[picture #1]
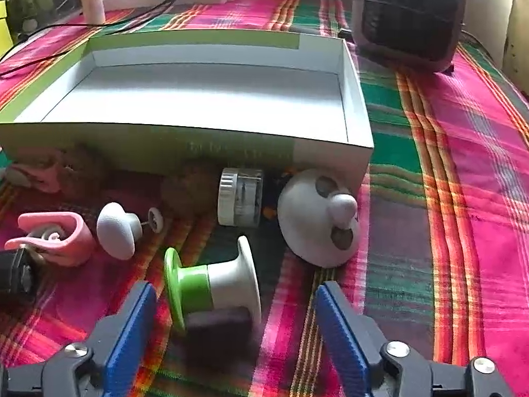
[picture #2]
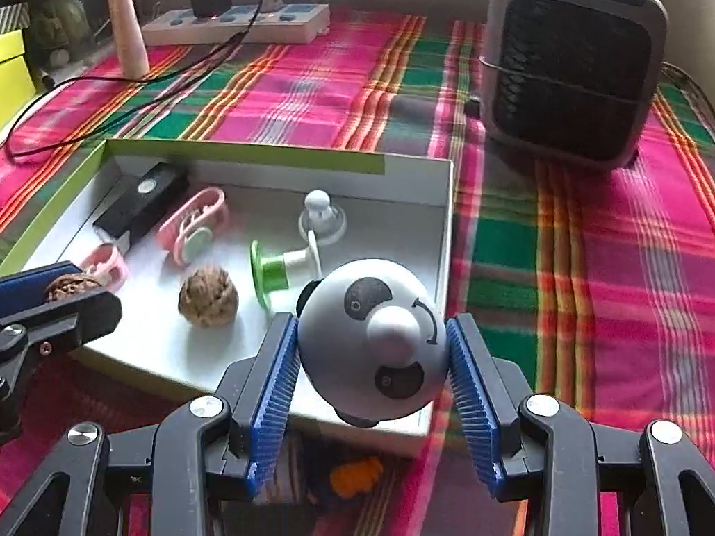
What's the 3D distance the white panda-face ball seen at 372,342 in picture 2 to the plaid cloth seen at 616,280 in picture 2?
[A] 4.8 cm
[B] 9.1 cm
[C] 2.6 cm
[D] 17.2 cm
[D]
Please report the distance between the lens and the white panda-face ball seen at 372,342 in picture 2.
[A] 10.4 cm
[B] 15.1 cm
[A]
